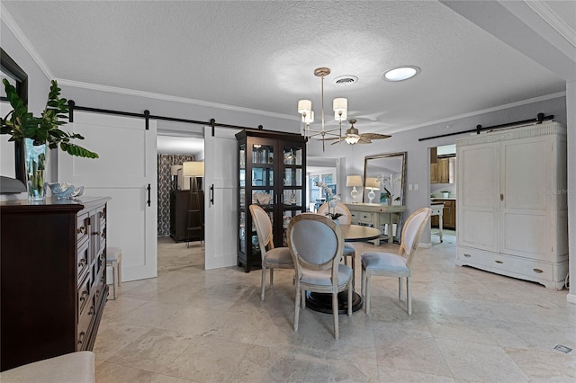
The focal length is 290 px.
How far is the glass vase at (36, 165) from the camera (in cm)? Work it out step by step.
Edges: (33, 139), (33, 200)
Real size ≈ 35.9 cm
Size in pixels = 200 - 139 = 61 px
Depth = focal length · real size / size in pixels = 290 · 35.9 / 61 = 170.7 cm
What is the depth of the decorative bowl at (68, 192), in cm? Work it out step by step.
Edges: (47, 187), (84, 191)
Real size ≈ 23.2 cm
Size in pixels = √((84 - 47)² + (191 - 187)²) = 37 px
Depth = focal length · real size / size in pixels = 290 · 23.2 / 37 = 181.8 cm
